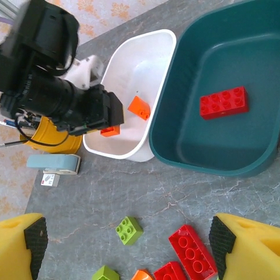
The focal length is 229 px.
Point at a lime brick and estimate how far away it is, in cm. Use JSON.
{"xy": [129, 230], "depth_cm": 35.6}
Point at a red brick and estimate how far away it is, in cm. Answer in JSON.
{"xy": [192, 252], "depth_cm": 28.9}
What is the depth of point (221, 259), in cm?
8.3
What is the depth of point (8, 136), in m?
0.67
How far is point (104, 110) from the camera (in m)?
0.33
